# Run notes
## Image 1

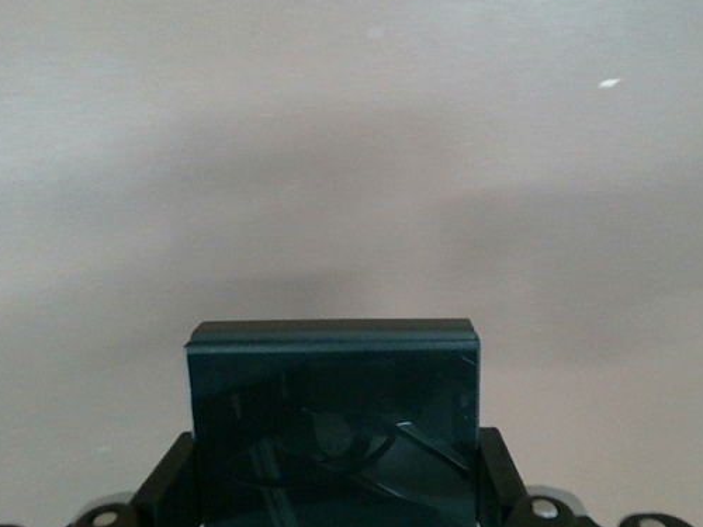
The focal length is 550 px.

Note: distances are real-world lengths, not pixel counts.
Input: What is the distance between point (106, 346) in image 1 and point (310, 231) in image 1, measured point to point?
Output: Approx. 123 mm.
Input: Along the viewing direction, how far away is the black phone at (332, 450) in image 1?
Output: Approx. 132 mm.
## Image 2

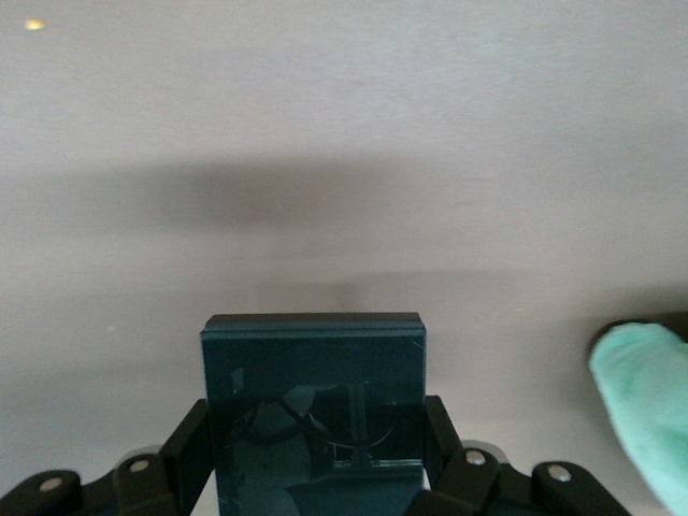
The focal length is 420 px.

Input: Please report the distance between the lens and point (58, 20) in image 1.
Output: Approx. 228 mm.
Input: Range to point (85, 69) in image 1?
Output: Approx. 234 mm.
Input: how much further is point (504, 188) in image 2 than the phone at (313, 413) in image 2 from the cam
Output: Approx. 55 mm.
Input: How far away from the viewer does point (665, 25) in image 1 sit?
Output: Approx. 207 mm.
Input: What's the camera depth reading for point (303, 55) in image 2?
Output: Approx. 169 mm.
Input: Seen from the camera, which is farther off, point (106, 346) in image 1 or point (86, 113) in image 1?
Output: Point (106, 346) in image 1.
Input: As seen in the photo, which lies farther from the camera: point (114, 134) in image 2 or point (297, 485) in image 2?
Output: Point (114, 134) in image 2.
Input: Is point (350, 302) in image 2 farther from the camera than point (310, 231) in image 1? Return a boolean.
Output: False
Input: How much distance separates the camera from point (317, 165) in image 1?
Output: Approx. 239 mm.
